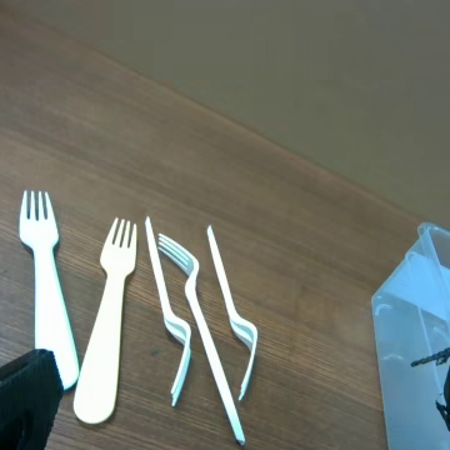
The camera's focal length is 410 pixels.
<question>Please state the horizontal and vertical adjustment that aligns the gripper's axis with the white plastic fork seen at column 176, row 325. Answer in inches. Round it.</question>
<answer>left by 2 in, down by 5 in</answer>
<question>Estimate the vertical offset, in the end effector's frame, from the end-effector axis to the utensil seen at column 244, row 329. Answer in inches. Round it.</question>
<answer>down by 5 in</answer>
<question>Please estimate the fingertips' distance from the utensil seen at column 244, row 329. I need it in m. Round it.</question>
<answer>0.22 m</answer>
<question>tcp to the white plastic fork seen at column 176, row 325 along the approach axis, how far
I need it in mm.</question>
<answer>156 mm</answer>
